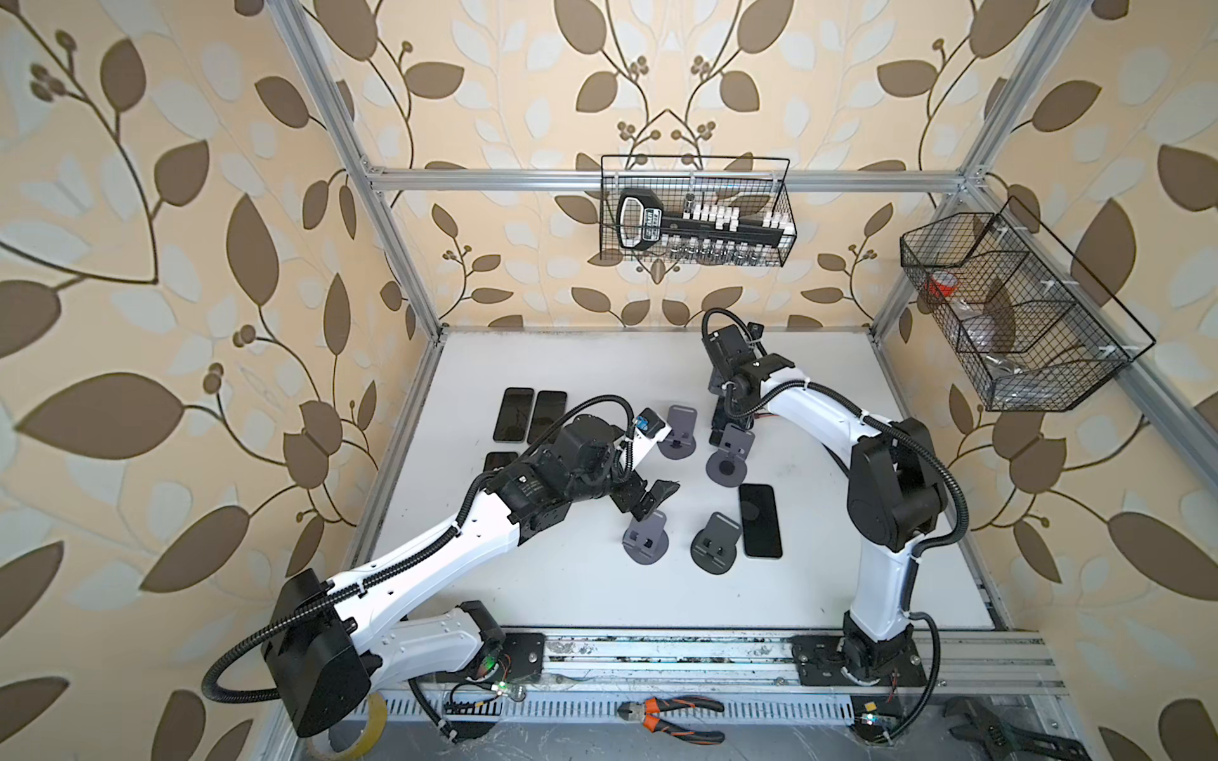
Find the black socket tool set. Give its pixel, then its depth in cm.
(643, 222), 86.2 cm
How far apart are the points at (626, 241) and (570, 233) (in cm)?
18.6
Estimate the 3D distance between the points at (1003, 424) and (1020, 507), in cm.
15.2
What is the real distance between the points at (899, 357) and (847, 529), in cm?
80.9
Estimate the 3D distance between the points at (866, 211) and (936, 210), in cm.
14.5
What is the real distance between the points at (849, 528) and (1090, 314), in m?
0.486
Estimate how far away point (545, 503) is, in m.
0.535
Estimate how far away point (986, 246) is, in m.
0.854
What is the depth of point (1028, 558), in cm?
80.8
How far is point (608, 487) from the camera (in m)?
0.638
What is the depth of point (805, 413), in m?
0.621
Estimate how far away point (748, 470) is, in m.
0.977
